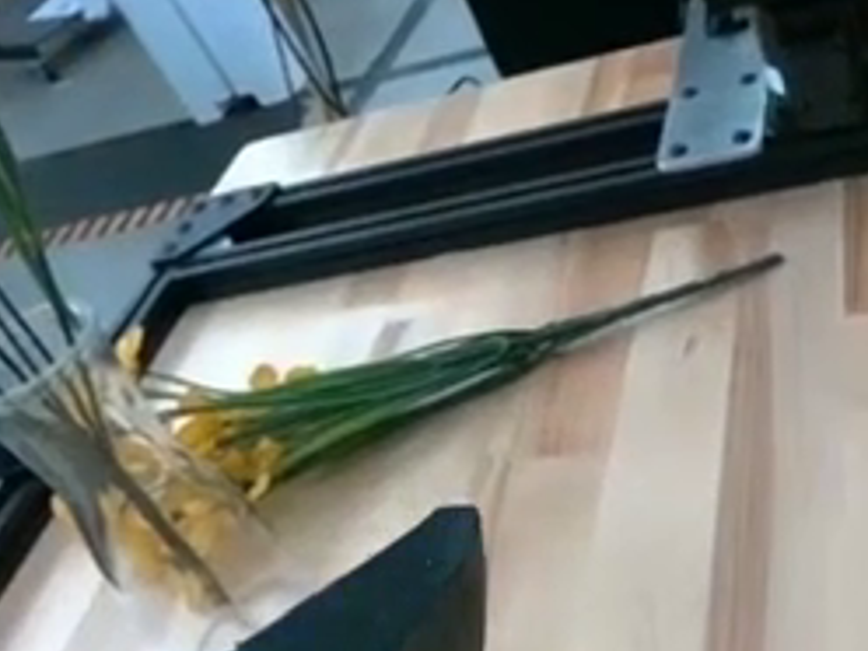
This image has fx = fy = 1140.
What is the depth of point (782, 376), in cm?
42.5
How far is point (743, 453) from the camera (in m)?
0.40
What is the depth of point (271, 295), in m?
0.60
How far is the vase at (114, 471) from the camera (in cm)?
34.4
